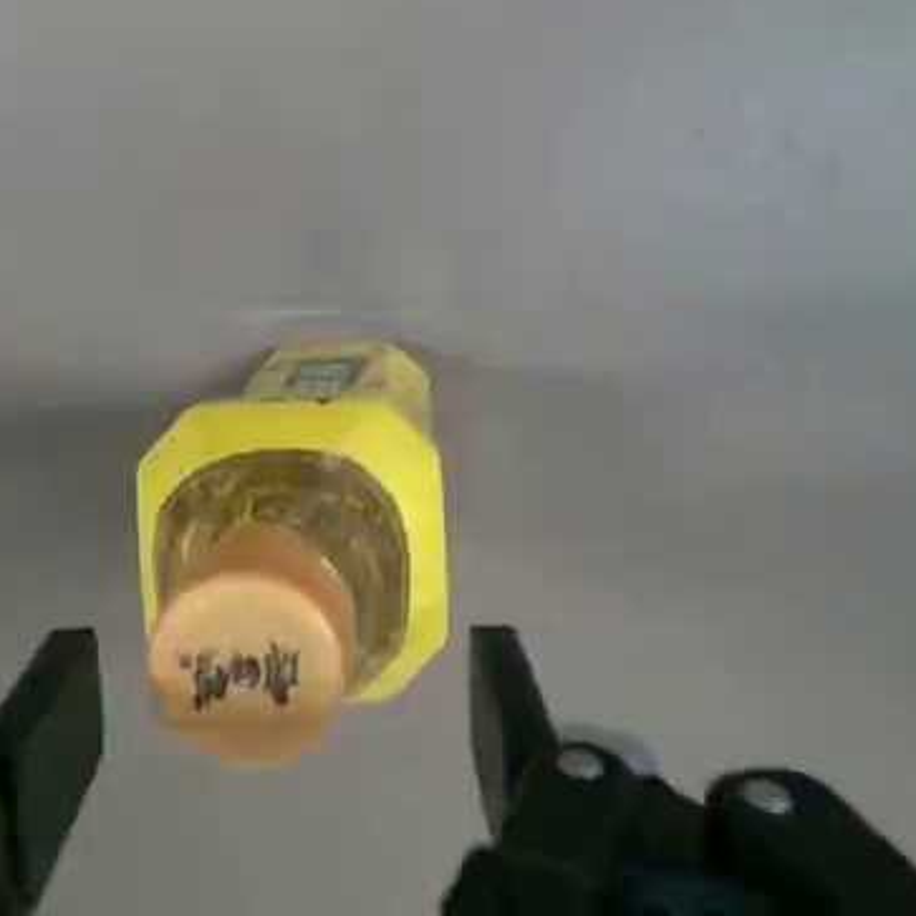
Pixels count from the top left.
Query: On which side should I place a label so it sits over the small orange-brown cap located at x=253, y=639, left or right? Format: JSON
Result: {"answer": "left"}
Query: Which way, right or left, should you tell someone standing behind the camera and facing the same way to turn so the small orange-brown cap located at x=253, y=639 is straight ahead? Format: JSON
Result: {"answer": "left"}
